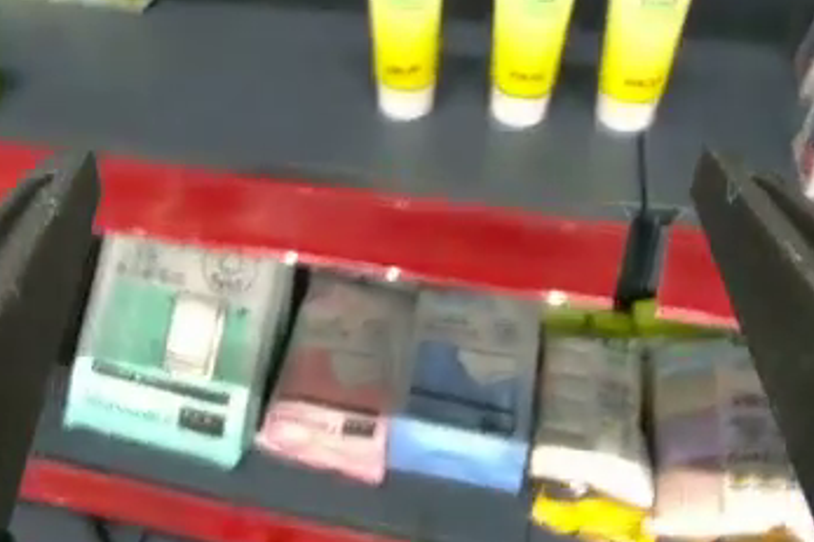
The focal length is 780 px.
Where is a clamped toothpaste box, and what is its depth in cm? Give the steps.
Position in the image: (463, 423)
Endpoints: (412, 375), (534, 399)
Apparent span = sqrt((534 - 412)^2 + (399 - 375)^2) = 124 px
Real span: about 10.8 cm
Depth = focal length * real span / apparent span = 780 * 10.8 / 124 = 67.9 cm
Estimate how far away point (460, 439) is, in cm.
66.0
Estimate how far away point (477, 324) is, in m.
0.739
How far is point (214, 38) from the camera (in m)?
0.448
